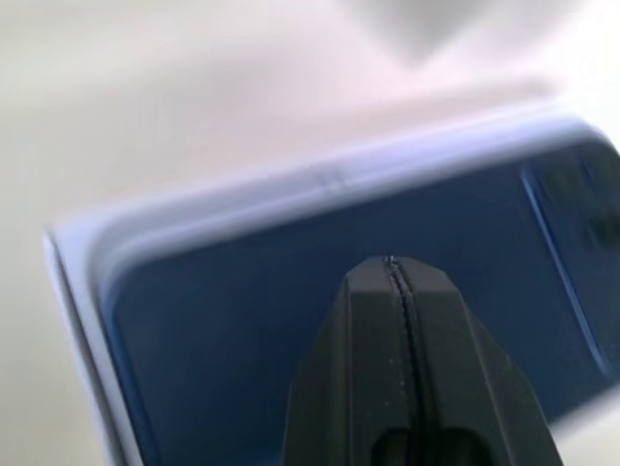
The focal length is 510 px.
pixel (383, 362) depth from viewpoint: 64 mm
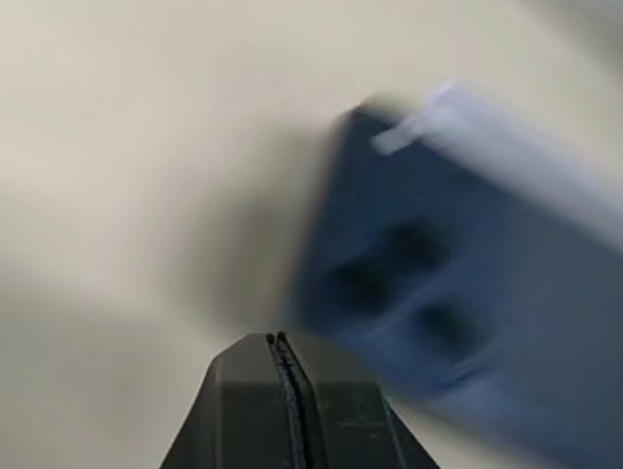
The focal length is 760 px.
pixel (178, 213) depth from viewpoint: 168 mm
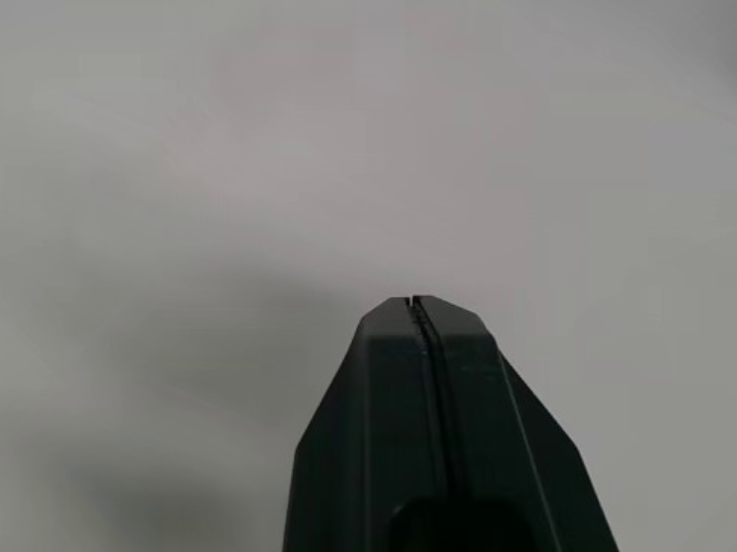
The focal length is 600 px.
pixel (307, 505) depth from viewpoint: 61 mm
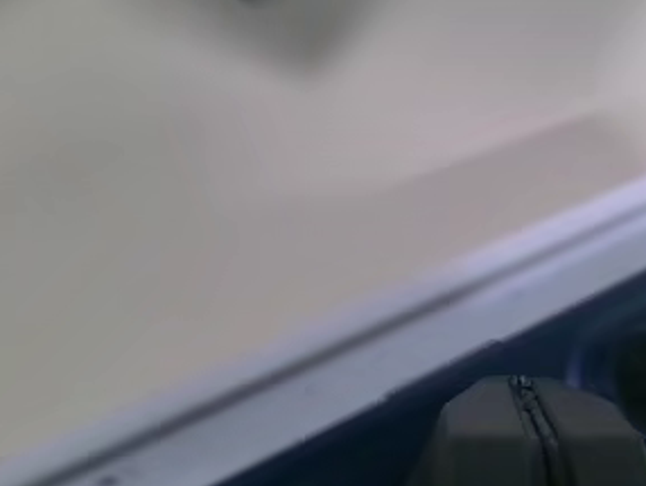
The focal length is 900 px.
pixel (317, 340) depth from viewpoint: 117 mm
